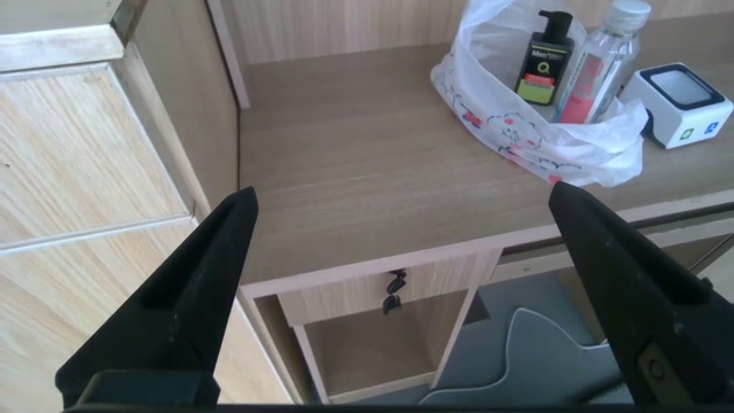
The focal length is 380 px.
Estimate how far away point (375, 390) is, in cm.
91.0
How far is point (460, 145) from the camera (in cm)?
52.7
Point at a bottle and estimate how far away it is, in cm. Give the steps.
Pixel: (602, 69)
Opposite edges: (583, 54), (628, 73)
Apparent size = √((628 − 583)² + (73 − 54)²) = 49 px
True size ≈ 5.6 cm
Distance = focal length × true size / apparent size = 380 × 5.6 / 49 = 43.4 cm
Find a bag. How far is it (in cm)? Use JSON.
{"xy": [577, 154], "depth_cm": 43.1}
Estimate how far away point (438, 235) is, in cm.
43.0
